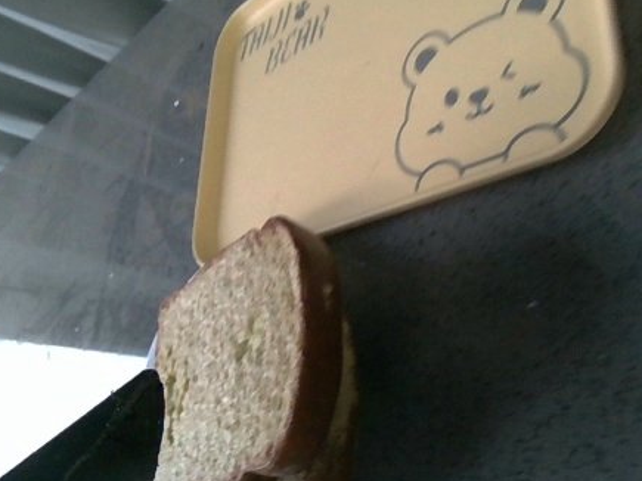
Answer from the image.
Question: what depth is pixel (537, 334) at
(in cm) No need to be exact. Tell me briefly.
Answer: From the viewpoint of this photo, pixel (537, 334) is 22 cm away.

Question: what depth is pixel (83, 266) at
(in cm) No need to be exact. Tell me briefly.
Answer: From the viewpoint of this photo, pixel (83, 266) is 62 cm away.

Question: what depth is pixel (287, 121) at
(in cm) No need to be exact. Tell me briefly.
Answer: From the viewpoint of this photo, pixel (287, 121) is 40 cm away.

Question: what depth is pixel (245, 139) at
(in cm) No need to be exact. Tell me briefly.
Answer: From the viewpoint of this photo, pixel (245, 139) is 43 cm away.

